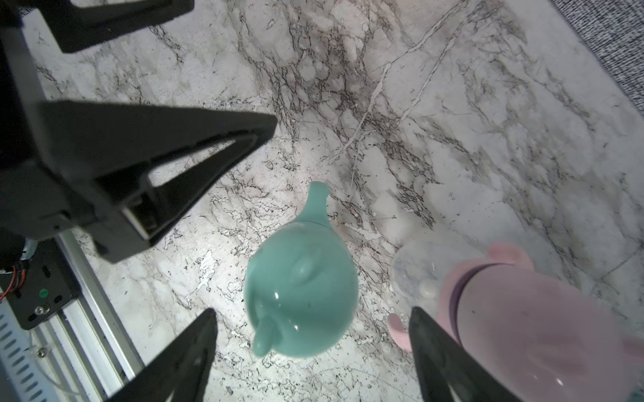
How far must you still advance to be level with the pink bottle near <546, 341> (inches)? Roughly 0.2 in
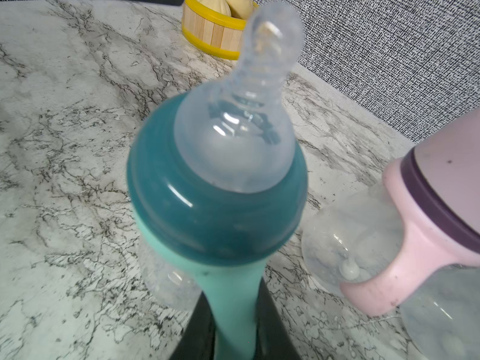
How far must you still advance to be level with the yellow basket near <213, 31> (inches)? Roughly 15.1 in
